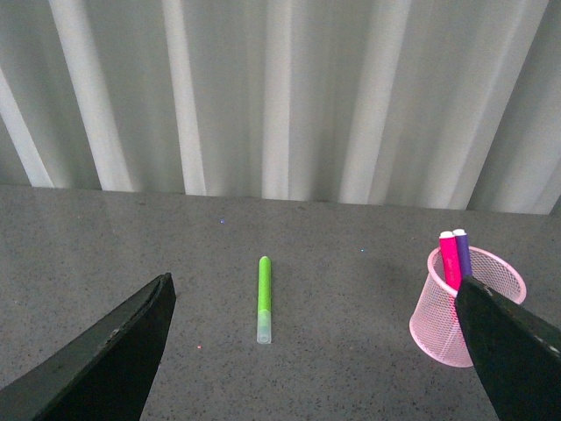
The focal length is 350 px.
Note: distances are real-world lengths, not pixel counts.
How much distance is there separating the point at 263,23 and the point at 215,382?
0.480 meters

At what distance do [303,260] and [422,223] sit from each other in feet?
0.809

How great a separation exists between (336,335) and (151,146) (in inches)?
18.68

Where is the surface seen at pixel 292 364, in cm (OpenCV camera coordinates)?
(1.2, 15.6, 36.5)

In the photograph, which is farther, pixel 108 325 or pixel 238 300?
pixel 238 300

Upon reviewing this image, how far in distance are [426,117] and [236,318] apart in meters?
0.462

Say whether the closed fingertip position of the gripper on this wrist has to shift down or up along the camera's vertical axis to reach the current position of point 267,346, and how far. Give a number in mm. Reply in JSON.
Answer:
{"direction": "down", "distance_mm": 121}

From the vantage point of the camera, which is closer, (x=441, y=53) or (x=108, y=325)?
(x=108, y=325)

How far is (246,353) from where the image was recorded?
37.3cm

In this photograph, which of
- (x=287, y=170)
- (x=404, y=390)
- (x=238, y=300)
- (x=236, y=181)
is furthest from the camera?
(x=236, y=181)

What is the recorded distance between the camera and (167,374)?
0.348 meters

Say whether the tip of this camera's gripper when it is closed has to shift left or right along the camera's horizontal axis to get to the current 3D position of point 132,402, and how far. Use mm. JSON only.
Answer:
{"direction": "left", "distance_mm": 42}

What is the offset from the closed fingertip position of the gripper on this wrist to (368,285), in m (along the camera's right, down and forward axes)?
(0.110, 0.073, 0.370)

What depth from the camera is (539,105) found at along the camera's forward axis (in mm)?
567

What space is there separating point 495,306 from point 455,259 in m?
0.294

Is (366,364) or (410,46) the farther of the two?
(410,46)

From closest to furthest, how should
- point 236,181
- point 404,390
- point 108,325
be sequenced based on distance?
point 108,325
point 404,390
point 236,181

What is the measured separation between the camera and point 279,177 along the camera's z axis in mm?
630

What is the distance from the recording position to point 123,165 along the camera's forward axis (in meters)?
0.630

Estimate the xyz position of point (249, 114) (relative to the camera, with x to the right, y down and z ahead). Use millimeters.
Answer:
(-54, -176, 610)

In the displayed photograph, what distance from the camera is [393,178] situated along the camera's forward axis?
65.3 centimetres

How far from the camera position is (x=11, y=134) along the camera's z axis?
0.595m

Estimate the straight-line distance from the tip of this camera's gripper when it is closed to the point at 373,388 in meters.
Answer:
0.300

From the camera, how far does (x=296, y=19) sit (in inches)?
19.00

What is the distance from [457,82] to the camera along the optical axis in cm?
55.5

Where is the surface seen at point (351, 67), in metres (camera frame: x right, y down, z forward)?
(0.115, -0.236, 0.558)

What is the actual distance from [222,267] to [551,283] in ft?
1.540
